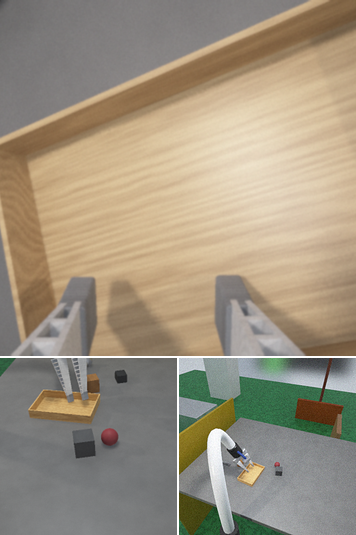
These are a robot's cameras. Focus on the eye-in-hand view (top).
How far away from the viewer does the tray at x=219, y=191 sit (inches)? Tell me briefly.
The distance between the lens and the tray at x=219, y=191 is 5.8 in.
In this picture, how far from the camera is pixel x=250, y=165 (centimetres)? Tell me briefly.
Measured from the camera, pixel x=250, y=165 is 14.5 cm away.
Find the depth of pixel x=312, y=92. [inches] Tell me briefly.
Relative to the camera, pixel x=312, y=92 sits at a depth of 5.5 in.
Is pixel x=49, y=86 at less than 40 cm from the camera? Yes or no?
yes
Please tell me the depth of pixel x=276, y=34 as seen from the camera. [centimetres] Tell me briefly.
Relative to the camera, pixel x=276, y=34 sits at a depth of 13.1 cm.
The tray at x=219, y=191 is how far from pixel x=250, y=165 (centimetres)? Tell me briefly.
The straight-line distance between pixel x=250, y=165 and the tray at x=219, y=191 is 1.5 cm.
